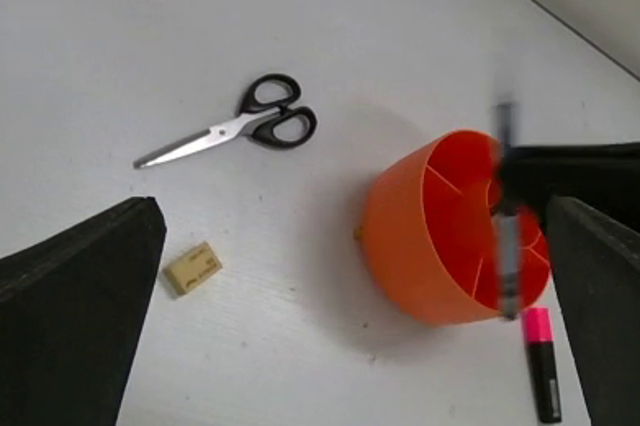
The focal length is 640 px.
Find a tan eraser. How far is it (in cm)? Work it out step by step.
Position in the image: (197, 262)
Edge pixels: (172, 282), (214, 254)
Apparent size = sqrt((214 - 172)^2 + (282 - 254)^2) = 50 px
Physical size: about 3.3 cm
Depth = focal length * physical size / apparent size = 640 * 3.3 / 50 = 42.2 cm
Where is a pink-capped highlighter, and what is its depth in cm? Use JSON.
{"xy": [542, 385], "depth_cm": 59.4}
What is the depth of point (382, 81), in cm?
62.1
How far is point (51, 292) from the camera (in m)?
0.100
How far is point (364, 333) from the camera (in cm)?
50.3
